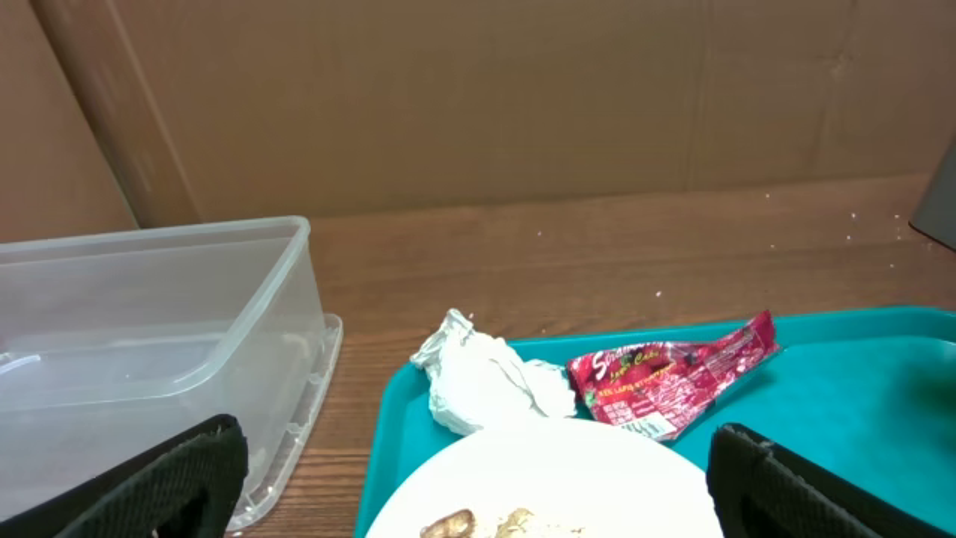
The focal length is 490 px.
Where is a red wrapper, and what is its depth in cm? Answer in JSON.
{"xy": [649, 386], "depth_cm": 30.3}
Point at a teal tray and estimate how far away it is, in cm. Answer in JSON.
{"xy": [847, 398], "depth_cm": 29.7}
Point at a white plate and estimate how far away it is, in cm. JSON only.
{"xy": [583, 471], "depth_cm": 25.5}
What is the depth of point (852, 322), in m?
0.34
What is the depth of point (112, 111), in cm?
59.6
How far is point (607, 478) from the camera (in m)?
0.25
